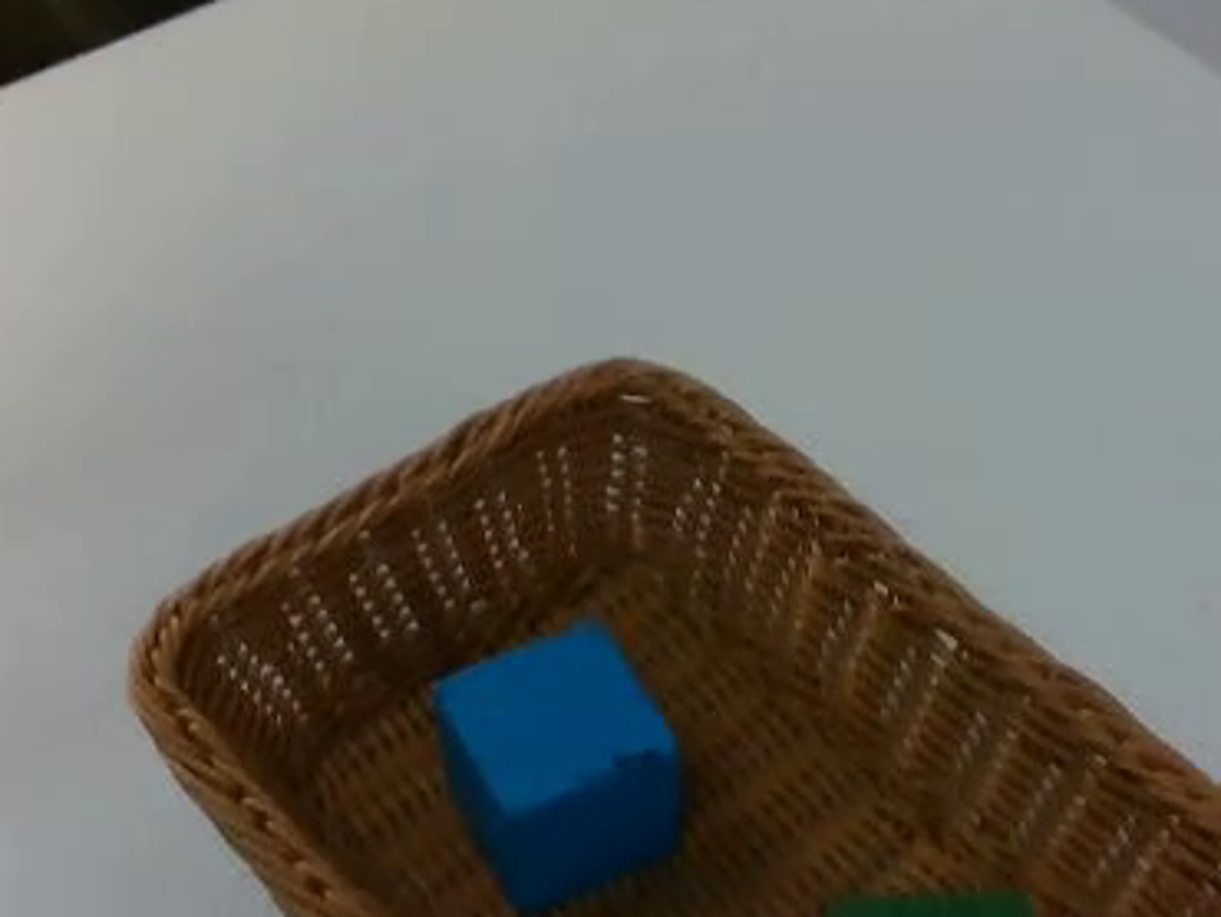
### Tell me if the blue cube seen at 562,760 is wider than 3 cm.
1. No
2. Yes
2

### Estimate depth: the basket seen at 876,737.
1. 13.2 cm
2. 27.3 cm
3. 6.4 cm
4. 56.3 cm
4

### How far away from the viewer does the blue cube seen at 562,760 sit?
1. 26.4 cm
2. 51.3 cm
2

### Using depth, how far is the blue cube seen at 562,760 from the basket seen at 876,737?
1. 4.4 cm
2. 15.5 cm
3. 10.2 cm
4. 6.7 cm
3

